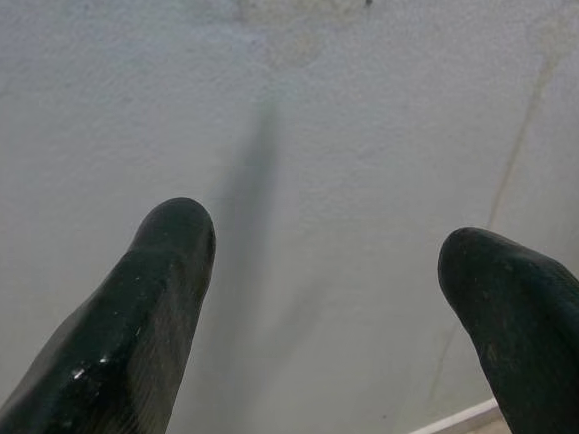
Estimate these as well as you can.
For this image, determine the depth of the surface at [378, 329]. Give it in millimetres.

~477 millimetres.

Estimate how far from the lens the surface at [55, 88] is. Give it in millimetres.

~221 millimetres.

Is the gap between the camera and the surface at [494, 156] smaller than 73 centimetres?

Yes.

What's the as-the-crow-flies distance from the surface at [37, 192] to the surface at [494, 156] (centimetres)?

~36.0 centimetres.

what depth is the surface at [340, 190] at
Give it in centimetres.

~32.7 centimetres.

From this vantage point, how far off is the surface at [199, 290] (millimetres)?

~91 millimetres.

